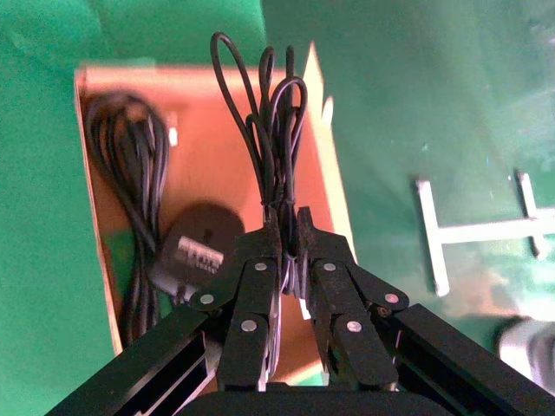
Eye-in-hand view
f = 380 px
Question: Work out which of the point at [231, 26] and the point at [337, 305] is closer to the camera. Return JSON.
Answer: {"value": "point at [337, 305]"}

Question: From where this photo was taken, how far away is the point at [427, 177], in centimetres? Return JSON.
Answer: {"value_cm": 171}

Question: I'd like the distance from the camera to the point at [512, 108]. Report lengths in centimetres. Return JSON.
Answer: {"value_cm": 223}

